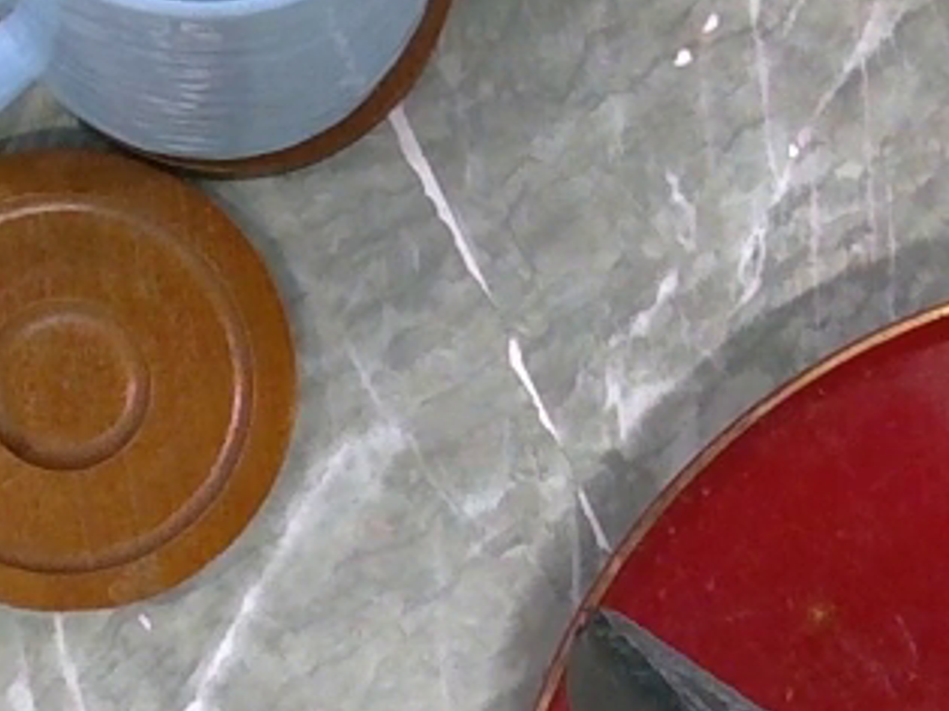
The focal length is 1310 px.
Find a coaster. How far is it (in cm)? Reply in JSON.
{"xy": [64, 338], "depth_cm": 31.0}
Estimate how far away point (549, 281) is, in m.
0.320
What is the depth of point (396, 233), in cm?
31.9
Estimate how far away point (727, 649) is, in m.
0.322
